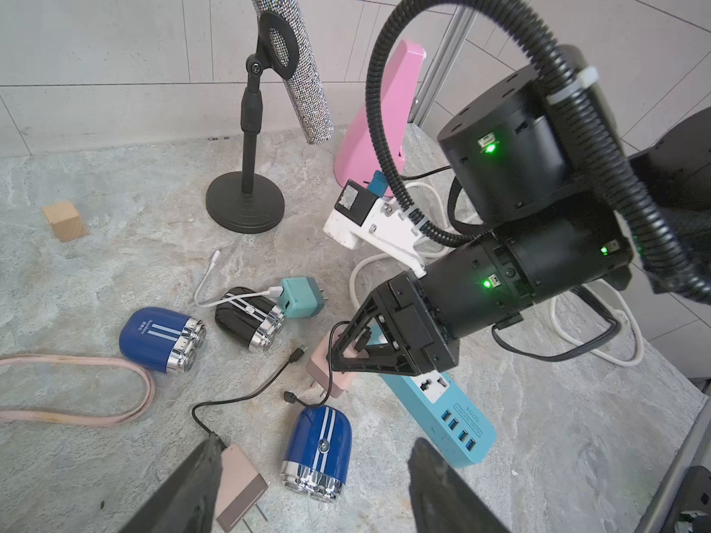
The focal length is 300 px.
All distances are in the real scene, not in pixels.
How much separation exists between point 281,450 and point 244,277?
192 millimetres

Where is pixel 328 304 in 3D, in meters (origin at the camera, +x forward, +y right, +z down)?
(0.387, -0.038, 0.047)

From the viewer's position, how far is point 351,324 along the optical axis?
258 mm

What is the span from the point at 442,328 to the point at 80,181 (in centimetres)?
47.8

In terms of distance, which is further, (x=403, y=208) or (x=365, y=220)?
(x=365, y=220)

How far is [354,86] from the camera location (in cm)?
68.6

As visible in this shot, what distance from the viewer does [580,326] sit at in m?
0.54

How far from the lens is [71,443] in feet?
0.69

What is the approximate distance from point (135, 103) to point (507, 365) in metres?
0.65

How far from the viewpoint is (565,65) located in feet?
0.44

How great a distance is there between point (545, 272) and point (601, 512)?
333 mm

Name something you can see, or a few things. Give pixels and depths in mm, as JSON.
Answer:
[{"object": "black shaver", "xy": [250, 318], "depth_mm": 304}, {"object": "blue electric shaver", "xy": [319, 444], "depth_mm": 256}, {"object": "teal adapter", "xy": [298, 297], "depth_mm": 336}, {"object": "pink charger adapter", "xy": [321, 371], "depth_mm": 305}, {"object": "teal power strip", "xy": [441, 415], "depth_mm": 318}]

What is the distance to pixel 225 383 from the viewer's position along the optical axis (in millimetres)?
286

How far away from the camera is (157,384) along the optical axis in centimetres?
26.0

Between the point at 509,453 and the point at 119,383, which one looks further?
the point at 509,453

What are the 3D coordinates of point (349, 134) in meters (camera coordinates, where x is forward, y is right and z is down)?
(0.532, -0.015, -0.213)

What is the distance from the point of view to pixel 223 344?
0.31m
